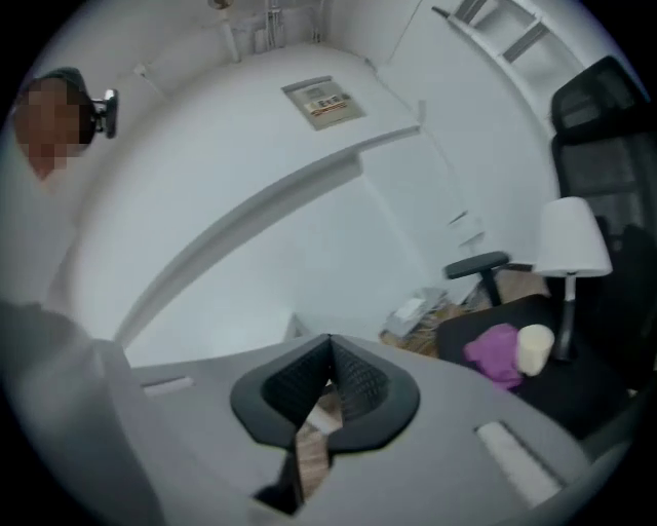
| the surface at (422, 309) distance to camera (cm) | 81.2 |
| the surface at (246, 262) distance from viewpoint (cm) | 94.6 |
| the surface at (373, 184) range from camera (cm) | 97.6 |
| the surface at (246, 262) distance from the surface at (424, 282) (cm) | 126.5 |
